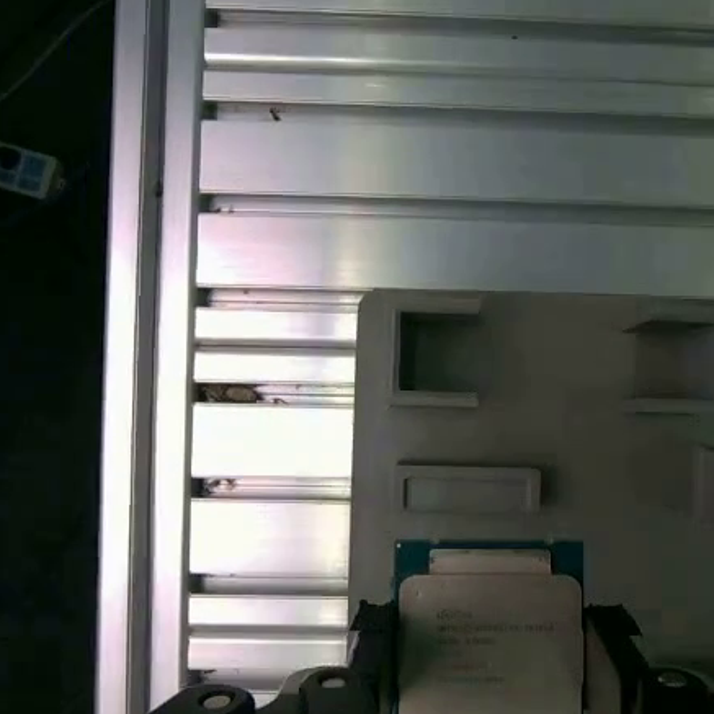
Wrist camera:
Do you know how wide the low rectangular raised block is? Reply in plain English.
Roughly 0.018 m.

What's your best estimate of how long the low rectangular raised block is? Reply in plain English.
Estimated 0.054 m.

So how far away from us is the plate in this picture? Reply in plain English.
About 0.267 m from the camera.

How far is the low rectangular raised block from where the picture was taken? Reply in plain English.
0.253 m, roughly.

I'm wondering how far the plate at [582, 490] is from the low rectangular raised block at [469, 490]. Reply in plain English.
roughly 0.049 m

